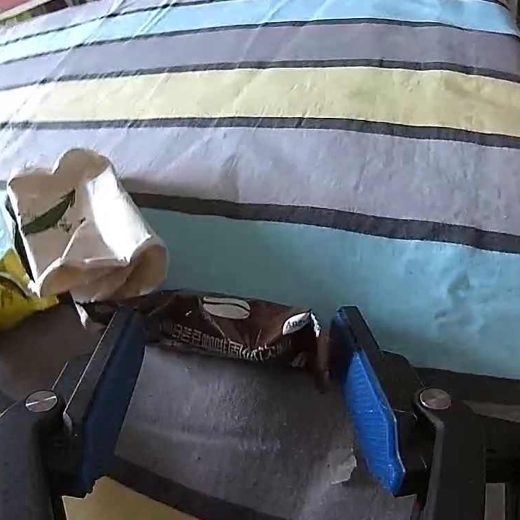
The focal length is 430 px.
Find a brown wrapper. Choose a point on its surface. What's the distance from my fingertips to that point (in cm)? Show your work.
Where the fingertips would meet: pixel (237, 330), depth ≈ 12.9 cm
Brown wrapper: pixel (237, 332), depth ≈ 11.4 cm
Forward = object depth - fingertip depth = 11.4 - 12.9 = -1.5 cm
Right of the fingertips ≈ 0.0 cm
Down from the fingertips ≈ -0.4 cm
Straight-line distance = sqrt(forward^2 + right^2 + down^2) = sqrt((-1.5)^2 + 0.0^2 + (-0.4)^2) = 1.6 cm
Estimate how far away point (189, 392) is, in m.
0.12
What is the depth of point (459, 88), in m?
0.18
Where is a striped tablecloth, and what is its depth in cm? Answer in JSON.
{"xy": [376, 107], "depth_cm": 18.2}
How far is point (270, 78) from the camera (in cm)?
21.8
